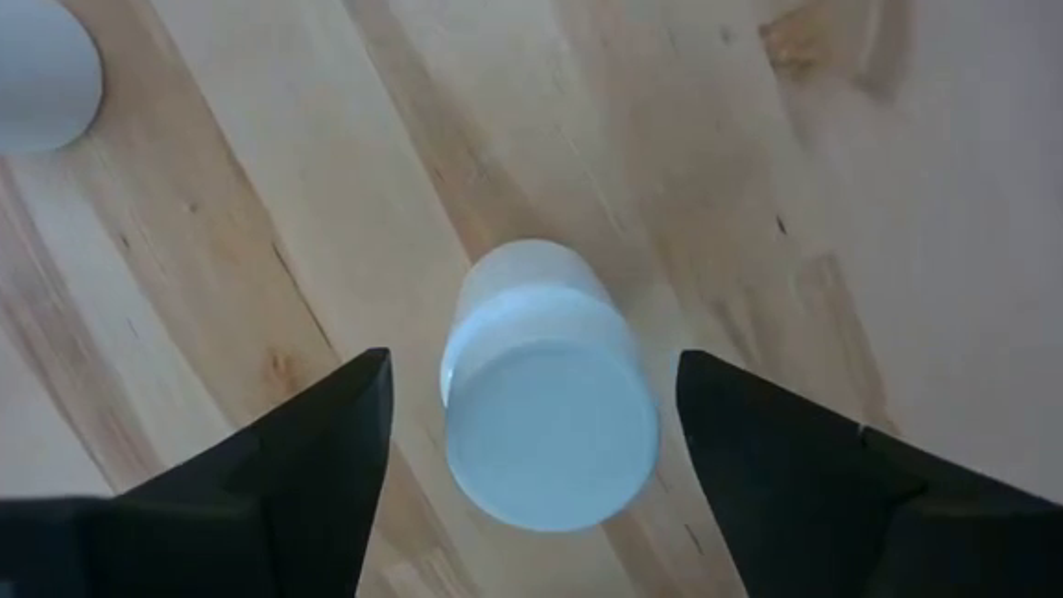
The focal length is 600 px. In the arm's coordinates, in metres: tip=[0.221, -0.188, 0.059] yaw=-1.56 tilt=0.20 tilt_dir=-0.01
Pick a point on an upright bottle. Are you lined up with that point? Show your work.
Upright bottle: pixel (547, 418)
Going straight down, the gripper lands at: (538, 376)
Error right in the image ≈ 0.000 m
Error up in the image ≈ -0.003 m
Image right, in the arm's axes = (cos(yaw), sin(yaw)) = (cos(-1.56), sin(-1.56)) = (0.011, -1.000)
Image up, in the arm's axes = (-sin(yaw), cos(yaw)) = (1.000, 0.011)
Move = error right × image right + error up × image up = 0.000 × (0.011, -1.000) + (-0.003) × (1.000, 0.011) = (-0.003, 0.000) m
New position = tip + move = (0.221, -0.188) + (-0.003, 0.000) = (0.218, -0.188) m
Distance to move = √((-0.003)² + 0.000²) = 0.003 m
Lined up (within 0.02 m)? 0.003 < 0.02, so yes
